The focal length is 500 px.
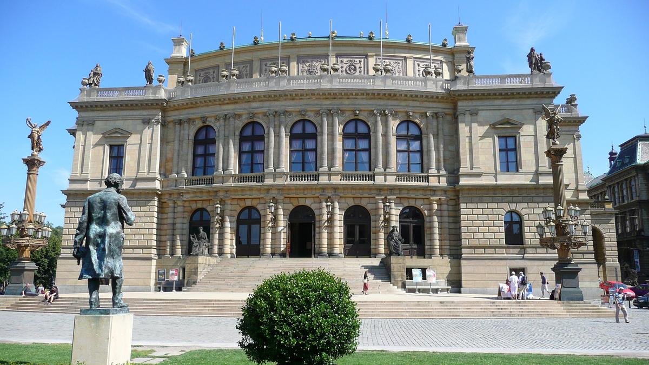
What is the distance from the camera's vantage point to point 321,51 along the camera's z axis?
4391 centimetres

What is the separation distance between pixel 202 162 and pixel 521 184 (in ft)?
81.8

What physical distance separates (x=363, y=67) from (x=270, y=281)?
36133mm

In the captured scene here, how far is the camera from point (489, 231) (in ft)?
120

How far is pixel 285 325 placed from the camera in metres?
9.22

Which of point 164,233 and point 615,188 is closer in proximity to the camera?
point 164,233

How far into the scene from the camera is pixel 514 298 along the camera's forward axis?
27.7 meters

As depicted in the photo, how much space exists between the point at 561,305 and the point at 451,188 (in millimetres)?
14625

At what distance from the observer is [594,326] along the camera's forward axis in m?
20.2

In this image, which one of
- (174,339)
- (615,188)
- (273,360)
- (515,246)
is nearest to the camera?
(273,360)

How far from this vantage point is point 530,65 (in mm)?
39719

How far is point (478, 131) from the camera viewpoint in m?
38.1

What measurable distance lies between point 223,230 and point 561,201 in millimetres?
23636

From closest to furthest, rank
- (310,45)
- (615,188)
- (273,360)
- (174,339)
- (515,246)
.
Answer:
(273,360)
(174,339)
(515,246)
(310,45)
(615,188)

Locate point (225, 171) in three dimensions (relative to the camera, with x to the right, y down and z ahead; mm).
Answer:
(-7763, -851, 39125)

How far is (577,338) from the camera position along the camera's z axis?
16500 mm

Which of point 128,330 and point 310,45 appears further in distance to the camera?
point 310,45

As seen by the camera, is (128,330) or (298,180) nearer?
(128,330)

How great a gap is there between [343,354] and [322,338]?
2.17 feet

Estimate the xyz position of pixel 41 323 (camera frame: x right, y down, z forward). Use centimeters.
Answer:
(-1180, 589, 2077)

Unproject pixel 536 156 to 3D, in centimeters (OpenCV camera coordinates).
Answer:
(1596, -196, 3750)

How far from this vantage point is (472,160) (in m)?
37.8

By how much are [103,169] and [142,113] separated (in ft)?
18.1
